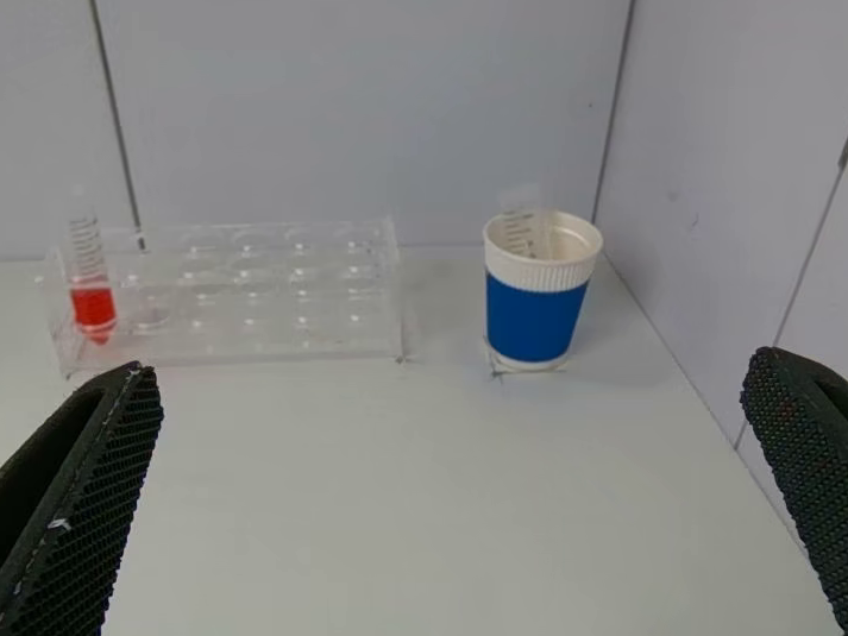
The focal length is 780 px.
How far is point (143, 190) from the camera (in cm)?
63.7
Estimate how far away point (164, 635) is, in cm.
37.0
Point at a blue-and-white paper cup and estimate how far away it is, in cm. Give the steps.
Location: (536, 287)
Edge pixels: (486, 291), (585, 289)
Apparent span = √((585 - 486)² + (291 - 289)²) = 99 px
True span ≈ 6.3 cm
Depth = focal length × true span / apparent span = 780 × 6.3 / 99 = 49.6 cm
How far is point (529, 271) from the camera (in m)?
0.48
